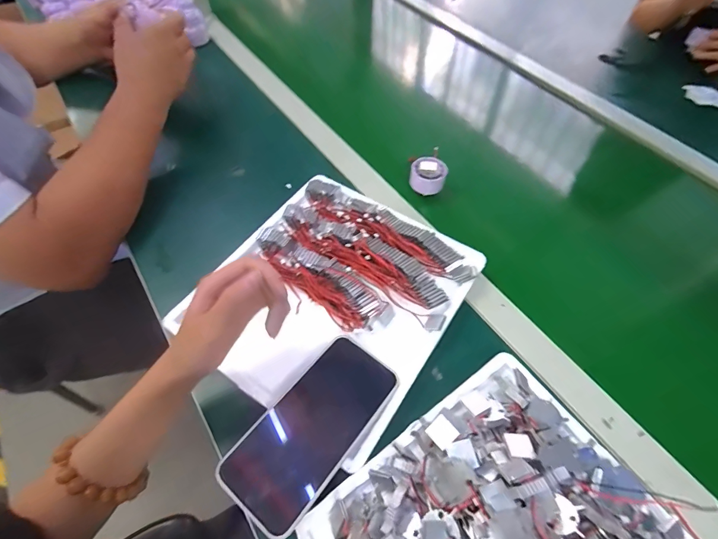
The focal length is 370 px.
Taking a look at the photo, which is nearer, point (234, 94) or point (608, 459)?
point (608, 459)

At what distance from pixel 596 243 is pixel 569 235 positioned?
0.101m

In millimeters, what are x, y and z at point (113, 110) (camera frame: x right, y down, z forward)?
(-304, -197, 457)

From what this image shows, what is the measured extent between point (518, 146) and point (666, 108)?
66.76 inches

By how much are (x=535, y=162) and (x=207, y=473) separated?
2.389m

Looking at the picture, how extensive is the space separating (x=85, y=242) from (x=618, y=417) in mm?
602

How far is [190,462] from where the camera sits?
2.056 ft

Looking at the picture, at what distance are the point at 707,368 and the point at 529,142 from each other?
2.092 m

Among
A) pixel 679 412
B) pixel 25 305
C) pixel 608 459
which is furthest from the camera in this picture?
pixel 25 305

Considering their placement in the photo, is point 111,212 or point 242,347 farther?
point 111,212

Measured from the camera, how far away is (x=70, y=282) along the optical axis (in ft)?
1.435

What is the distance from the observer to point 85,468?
0.295 meters

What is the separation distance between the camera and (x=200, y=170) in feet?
1.838

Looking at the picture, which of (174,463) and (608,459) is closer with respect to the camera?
(608,459)

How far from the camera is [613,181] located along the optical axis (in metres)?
1.076

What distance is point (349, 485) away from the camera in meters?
0.313

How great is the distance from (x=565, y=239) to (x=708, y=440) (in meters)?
0.930

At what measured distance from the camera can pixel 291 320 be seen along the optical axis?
403 mm

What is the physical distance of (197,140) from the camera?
591 millimetres

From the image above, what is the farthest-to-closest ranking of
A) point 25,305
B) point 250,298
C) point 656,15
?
point 656,15 > point 25,305 > point 250,298

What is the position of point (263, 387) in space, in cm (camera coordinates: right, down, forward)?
(-9.4, 11.5, 36.1)

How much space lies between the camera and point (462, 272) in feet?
1.352

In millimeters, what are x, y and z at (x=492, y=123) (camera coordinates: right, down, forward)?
(895, -982, 2477)
